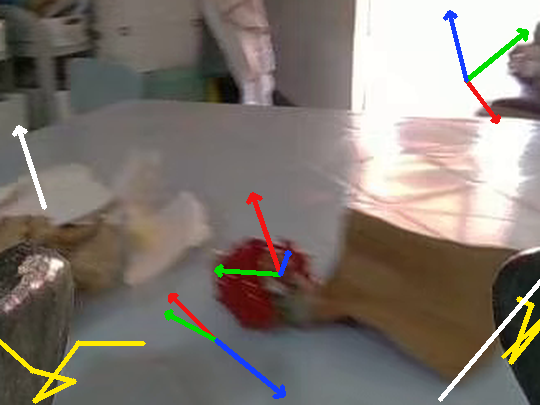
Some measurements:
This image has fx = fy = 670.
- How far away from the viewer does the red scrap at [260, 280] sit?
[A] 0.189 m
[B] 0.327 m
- [B] 0.327 m
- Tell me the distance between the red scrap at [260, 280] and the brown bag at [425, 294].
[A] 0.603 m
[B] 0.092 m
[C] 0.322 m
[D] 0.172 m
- [B] 0.092 m
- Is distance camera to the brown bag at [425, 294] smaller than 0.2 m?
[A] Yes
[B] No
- [B] No
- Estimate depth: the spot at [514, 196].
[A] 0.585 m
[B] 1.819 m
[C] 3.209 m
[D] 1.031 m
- [A] 0.585 m
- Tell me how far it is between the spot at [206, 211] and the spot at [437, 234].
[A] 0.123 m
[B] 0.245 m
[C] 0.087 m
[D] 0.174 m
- [D] 0.174 m
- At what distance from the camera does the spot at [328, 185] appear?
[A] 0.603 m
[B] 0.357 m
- [A] 0.603 m
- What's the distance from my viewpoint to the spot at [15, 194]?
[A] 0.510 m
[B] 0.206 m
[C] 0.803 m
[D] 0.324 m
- [A] 0.510 m
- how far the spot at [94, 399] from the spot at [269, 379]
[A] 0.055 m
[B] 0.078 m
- [B] 0.078 m
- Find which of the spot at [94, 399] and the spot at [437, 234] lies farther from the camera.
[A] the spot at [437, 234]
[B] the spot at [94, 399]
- [A] the spot at [437, 234]
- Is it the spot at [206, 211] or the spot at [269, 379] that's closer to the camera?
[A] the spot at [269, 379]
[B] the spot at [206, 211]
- [A] the spot at [269, 379]
